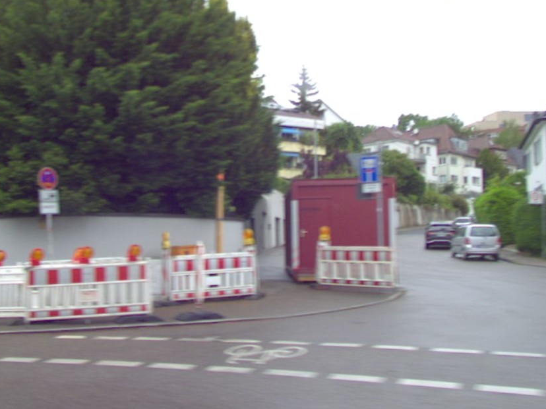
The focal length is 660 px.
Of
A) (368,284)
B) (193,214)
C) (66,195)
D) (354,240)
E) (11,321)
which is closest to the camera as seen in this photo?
(11,321)

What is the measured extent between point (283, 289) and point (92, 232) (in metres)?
5.87

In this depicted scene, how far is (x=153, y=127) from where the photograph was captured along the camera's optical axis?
13.4 m

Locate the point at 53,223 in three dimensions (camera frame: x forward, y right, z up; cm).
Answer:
(1401, -483, -39)

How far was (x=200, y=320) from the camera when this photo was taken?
37.2 ft

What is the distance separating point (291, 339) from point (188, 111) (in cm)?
622

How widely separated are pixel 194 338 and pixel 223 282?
5456 mm

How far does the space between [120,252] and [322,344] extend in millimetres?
7013

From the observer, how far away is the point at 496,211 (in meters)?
39.9

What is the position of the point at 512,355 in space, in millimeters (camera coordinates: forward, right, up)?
(7898, 2724, -1705)

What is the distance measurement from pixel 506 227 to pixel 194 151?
29.1 metres

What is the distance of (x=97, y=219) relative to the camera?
14224 millimetres

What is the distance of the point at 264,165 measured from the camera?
18.3 meters

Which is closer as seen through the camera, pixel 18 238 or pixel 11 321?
pixel 11 321

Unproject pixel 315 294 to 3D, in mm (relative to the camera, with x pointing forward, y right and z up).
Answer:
(16253, 996, -2160)

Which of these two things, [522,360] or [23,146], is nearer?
[522,360]

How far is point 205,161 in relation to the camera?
15.8 meters

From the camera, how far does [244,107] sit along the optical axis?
15.9m

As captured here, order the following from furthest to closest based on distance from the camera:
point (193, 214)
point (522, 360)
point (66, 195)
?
point (193, 214)
point (66, 195)
point (522, 360)

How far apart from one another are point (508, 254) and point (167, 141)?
26.3m

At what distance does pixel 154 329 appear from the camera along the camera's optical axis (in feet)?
35.0

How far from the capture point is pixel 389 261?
16.5 meters
